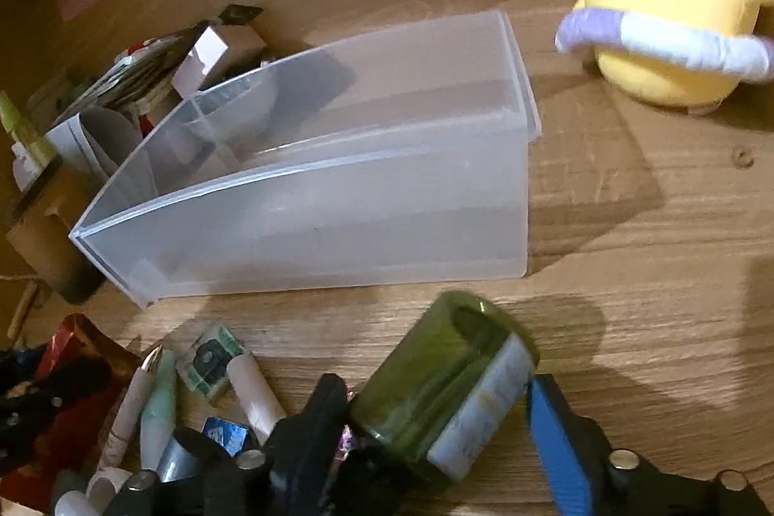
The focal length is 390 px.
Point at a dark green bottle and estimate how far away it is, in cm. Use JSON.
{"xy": [446, 387], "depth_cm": 10.1}
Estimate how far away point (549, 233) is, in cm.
17.8
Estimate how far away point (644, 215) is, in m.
0.171
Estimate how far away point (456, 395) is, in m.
0.101
